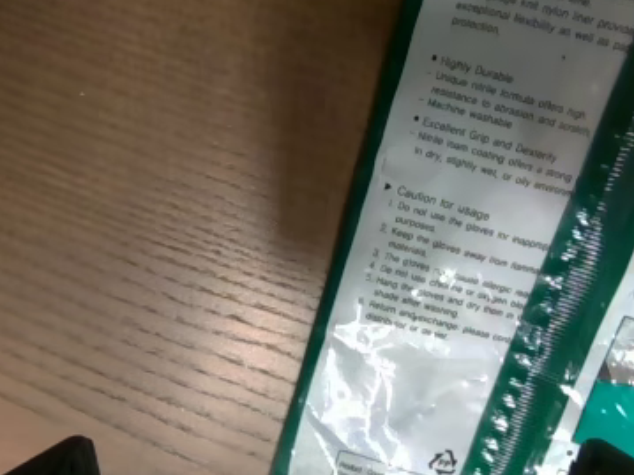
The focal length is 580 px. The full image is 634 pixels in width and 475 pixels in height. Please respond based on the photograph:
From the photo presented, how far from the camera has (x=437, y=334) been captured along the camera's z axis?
0.16 meters

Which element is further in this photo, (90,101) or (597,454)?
(90,101)

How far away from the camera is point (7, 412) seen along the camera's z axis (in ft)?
0.62

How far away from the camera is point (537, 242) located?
0.490 ft

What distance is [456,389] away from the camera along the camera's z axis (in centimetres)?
16.0

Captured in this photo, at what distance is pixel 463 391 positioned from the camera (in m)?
0.16

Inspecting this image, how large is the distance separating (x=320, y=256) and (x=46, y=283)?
0.09m

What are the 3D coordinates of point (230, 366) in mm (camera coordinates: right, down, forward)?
(-27, 40, 177)

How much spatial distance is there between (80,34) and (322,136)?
0.07 m

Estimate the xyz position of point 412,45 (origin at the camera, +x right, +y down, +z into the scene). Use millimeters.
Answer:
(25, -49, 150)

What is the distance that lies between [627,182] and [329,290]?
83 millimetres

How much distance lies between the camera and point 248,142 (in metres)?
0.16

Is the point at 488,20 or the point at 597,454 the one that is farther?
the point at 488,20

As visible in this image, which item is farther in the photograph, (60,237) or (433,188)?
(60,237)

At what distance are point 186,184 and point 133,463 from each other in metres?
0.10

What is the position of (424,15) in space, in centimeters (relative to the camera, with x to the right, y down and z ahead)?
(2.8, -5.7, 14.8)

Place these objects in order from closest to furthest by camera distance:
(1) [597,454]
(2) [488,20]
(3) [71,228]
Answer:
(1) [597,454] < (2) [488,20] < (3) [71,228]

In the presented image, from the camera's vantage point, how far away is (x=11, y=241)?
178mm

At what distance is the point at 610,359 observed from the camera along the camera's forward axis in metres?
0.15

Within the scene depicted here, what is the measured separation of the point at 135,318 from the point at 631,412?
146mm

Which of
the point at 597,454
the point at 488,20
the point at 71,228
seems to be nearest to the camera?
the point at 597,454

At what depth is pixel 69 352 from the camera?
0.599 feet

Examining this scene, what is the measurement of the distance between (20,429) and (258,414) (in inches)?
3.24
